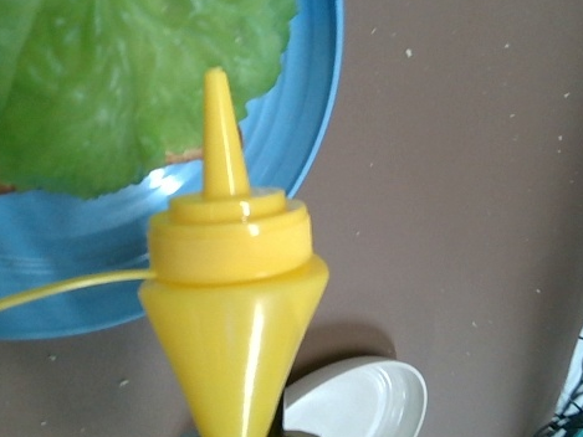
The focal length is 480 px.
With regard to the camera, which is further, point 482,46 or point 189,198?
point 482,46

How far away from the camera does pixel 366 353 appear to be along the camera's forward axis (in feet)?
1.148

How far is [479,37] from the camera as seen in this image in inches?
10.90

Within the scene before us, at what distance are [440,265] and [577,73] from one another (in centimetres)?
16.9

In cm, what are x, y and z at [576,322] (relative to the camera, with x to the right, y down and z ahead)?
(35.0, 12.8, 58.2)

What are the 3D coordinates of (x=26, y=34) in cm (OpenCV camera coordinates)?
(-6.4, -4.4, 11.7)

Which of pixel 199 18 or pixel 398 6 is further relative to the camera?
pixel 398 6

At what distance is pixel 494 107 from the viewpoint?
31.1 centimetres

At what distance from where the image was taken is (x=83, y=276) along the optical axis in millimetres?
190

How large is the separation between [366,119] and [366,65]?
2.8cm

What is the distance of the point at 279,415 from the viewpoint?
0.133 m

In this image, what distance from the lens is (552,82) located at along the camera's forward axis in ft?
1.100

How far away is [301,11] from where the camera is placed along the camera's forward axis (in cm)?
19.1

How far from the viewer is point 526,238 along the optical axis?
0.413 m

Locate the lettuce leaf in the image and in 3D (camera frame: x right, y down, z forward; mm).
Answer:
(92, 49), at (-54, -46, 131)

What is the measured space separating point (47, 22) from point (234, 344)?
0.092 meters

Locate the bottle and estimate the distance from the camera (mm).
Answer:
(230,310), 102 mm

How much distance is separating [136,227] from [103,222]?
13mm

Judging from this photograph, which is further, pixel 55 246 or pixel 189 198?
pixel 55 246

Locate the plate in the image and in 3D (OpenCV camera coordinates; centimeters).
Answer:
[78,268], at (-8.6, 2.0, 19.3)
